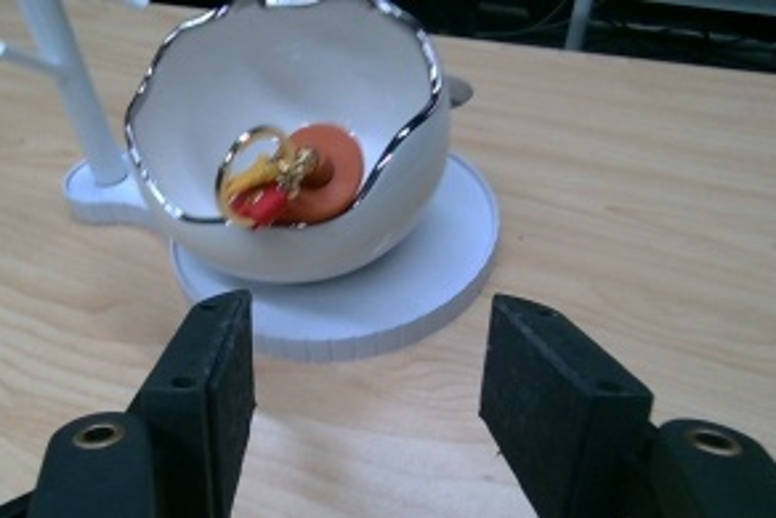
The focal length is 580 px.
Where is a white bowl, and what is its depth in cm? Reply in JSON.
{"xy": [288, 65], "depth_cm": 28.4}
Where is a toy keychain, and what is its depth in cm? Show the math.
Pixel: (293, 189)
Endpoints: (289, 136), (289, 224)
Size in pixels = 224 − 136 = 88 px
Actual size ≈ 3.1 cm
Depth = focal length × actual size ÷ size in pixels = 580 × 3.1 ÷ 88 = 20.4 cm
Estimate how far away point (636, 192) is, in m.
0.311
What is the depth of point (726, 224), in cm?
28.9
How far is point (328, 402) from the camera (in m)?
0.243
